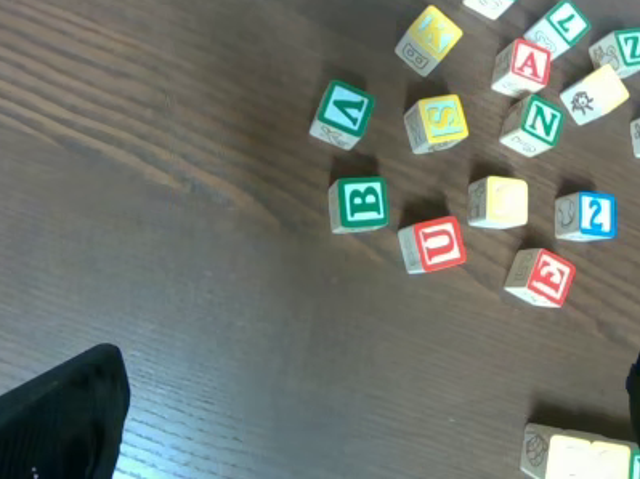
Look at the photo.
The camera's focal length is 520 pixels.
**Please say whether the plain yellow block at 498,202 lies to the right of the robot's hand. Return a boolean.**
True

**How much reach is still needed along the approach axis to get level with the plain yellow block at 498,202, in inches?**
9.2 inches.

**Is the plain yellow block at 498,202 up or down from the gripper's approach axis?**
Down.

